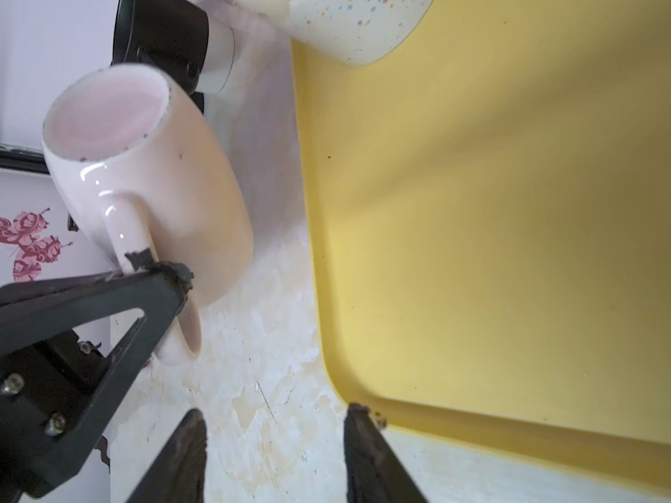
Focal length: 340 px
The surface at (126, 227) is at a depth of 4.3 inches.
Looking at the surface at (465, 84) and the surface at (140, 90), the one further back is the surface at (465, 84).
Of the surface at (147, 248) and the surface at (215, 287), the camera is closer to the surface at (147, 248).
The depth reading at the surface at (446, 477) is 6.9 inches.
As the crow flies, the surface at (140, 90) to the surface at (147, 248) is 2.3 inches.
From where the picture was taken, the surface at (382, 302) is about 7.7 inches away.
